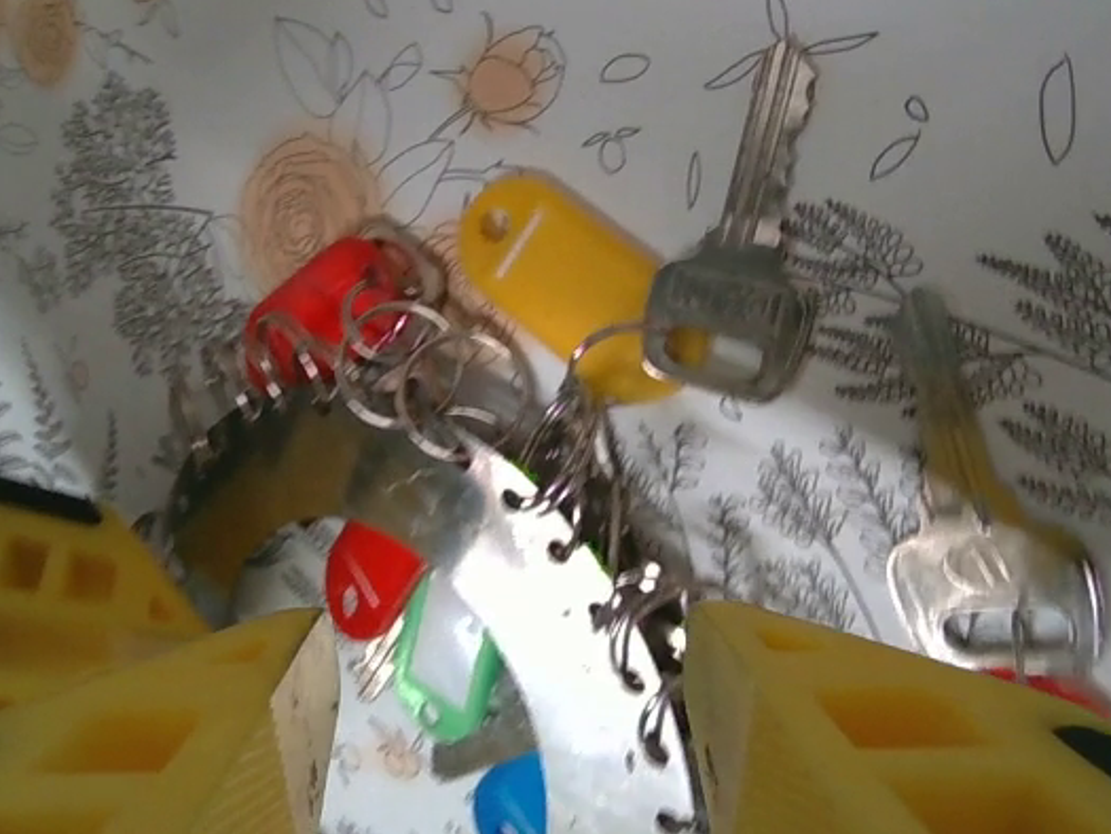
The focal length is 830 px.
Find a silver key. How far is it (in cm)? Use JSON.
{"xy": [729, 301], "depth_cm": 12.8}
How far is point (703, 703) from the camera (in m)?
0.086
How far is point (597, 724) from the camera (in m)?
0.135
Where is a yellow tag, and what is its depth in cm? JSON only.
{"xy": [540, 252], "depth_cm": 14.2}
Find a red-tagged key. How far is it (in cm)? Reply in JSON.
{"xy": [375, 572], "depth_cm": 16.0}
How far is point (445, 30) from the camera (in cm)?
15.2
